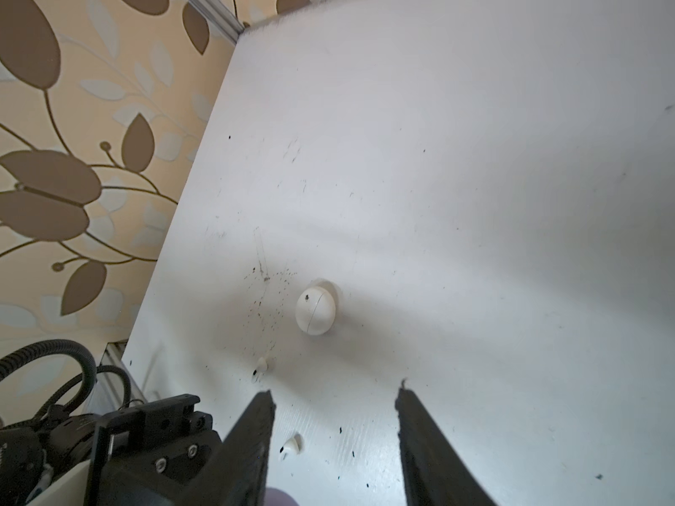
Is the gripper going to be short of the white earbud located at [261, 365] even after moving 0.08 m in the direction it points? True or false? True.
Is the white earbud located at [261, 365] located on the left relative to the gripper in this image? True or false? True.
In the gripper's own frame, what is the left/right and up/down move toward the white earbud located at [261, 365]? 0.085 m to the left and 0.192 m down.
